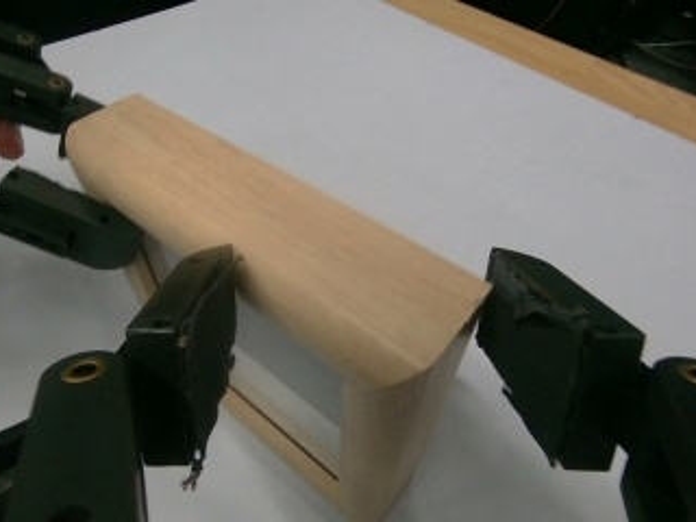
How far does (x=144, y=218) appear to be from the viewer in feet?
0.40

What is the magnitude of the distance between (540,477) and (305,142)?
0.24 meters

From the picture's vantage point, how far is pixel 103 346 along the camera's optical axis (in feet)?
0.71

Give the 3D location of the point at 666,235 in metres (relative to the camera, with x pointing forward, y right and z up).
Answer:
(0.270, 0.173, 0.014)

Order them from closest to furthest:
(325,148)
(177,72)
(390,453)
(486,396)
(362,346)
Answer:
(362,346), (390,453), (486,396), (325,148), (177,72)

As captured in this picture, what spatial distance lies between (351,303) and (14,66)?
14.1 cm

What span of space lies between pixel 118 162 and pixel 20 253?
0.586 feet

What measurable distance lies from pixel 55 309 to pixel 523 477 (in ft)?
0.75

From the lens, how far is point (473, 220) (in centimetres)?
27.6

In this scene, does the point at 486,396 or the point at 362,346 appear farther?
the point at 486,396

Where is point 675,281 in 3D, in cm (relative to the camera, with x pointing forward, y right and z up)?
(24.9, 16.3, -1.0)

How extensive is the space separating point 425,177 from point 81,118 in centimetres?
20.3

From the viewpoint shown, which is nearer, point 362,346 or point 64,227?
point 362,346

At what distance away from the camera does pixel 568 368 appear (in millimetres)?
75

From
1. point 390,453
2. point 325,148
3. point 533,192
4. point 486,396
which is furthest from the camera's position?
point 325,148

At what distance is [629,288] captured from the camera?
0.806 ft

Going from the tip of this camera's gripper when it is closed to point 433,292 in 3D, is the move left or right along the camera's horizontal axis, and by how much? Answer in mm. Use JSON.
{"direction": "right", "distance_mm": 18}

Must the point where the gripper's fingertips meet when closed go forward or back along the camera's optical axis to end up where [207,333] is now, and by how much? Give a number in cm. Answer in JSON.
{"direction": "back", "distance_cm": 3.8}

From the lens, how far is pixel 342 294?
4.11 inches

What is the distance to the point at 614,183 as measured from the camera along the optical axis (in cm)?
29.7

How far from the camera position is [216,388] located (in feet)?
0.26

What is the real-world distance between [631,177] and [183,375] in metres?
0.31

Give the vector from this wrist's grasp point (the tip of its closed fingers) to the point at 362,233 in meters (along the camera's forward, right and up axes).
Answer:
(0.004, 0.003, 0.015)

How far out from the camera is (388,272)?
109mm

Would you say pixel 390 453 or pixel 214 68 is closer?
pixel 390 453

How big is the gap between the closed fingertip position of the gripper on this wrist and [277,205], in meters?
0.03

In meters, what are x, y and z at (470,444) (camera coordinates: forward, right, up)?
(0.193, 0.049, -0.074)
